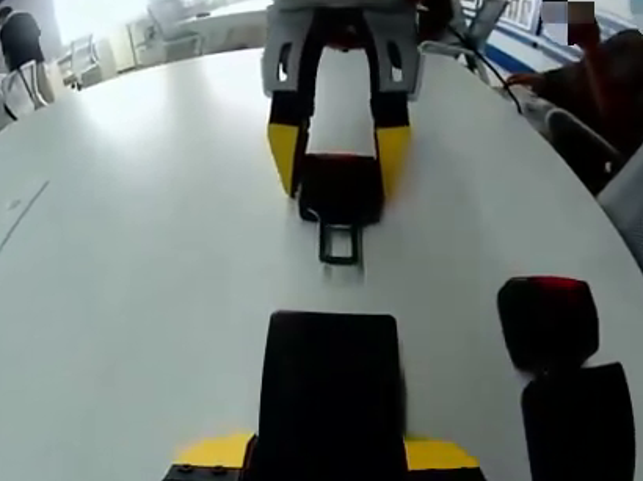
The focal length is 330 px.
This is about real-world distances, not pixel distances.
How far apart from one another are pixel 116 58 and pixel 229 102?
183.08 inches

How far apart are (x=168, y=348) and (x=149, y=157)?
0.673 feet

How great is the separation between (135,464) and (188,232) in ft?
0.46

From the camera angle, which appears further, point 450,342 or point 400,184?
point 400,184

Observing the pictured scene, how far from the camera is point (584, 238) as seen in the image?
0.20 metres

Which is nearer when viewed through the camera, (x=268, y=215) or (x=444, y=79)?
(x=268, y=215)

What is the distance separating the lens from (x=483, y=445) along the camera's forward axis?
109 mm

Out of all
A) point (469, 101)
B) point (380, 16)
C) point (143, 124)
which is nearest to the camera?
point (380, 16)

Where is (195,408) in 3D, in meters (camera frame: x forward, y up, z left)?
(0.123, -0.072, 0.055)

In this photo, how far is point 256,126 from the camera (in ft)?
1.00

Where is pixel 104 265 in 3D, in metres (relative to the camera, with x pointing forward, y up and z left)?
(0.182, -0.012, 0.141)

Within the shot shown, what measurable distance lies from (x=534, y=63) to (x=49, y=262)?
8.345 ft

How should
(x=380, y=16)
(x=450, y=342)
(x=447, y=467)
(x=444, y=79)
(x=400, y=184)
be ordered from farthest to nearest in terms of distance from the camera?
(x=444, y=79) > (x=400, y=184) > (x=380, y=16) > (x=450, y=342) > (x=447, y=467)

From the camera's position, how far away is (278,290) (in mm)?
168

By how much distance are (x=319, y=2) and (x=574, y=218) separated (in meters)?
0.25

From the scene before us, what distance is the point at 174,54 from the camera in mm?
1892

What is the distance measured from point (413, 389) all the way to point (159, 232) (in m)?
0.18

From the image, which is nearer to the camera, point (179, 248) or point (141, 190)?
point (179, 248)

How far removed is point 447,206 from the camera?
0.714 feet

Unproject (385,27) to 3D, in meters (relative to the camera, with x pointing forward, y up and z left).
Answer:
(0.175, 0.135, -0.039)

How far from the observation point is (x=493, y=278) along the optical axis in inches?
6.83

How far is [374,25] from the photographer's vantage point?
176mm

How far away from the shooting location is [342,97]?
1.181 ft
